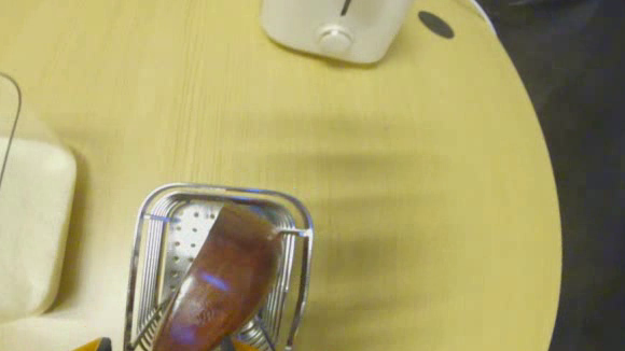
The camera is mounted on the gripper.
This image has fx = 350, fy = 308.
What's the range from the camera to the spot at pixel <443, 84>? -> 15.0 inches
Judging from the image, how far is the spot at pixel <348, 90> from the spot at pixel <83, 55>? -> 10.5 inches
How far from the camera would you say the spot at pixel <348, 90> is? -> 13.1 inches
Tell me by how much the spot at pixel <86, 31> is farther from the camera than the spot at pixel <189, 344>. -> 6.6 inches
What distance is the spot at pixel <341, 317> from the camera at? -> 9.8 inches
